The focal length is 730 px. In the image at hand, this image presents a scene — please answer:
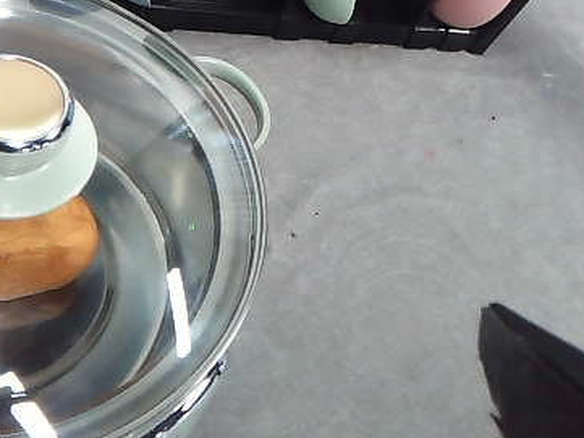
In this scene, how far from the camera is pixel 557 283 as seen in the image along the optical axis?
1.964 ft

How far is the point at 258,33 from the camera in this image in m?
0.618

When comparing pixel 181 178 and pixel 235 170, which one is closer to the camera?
pixel 235 170

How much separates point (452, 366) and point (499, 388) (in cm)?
41.1

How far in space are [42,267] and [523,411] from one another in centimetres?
28.7

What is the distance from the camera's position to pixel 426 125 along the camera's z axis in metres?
0.639

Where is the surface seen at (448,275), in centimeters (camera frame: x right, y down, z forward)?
(11.6, 4.1, 56.2)

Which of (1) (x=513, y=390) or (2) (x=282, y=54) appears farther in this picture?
(2) (x=282, y=54)

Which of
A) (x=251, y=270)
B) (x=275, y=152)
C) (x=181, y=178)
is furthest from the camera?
(x=275, y=152)

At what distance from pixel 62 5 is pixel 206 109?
9.5 centimetres

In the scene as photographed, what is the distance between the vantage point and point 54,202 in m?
0.281

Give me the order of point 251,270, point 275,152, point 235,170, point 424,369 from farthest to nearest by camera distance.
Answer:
point 275,152 > point 424,369 > point 235,170 > point 251,270

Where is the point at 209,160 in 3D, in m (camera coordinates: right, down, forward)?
(-0.042, -0.029, 0.369)

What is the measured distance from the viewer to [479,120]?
667 mm

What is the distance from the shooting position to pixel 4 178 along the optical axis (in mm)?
273

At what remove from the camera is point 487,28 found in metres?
0.681

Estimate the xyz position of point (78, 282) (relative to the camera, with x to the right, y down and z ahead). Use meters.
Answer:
(-0.119, 0.035, 0.408)

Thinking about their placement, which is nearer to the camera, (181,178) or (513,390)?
(513,390)

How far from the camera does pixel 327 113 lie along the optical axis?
603 millimetres

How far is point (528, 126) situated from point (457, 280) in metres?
0.203

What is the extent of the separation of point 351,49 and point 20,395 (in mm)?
419

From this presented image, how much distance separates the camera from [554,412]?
4.19 inches

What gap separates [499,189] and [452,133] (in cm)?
6.2
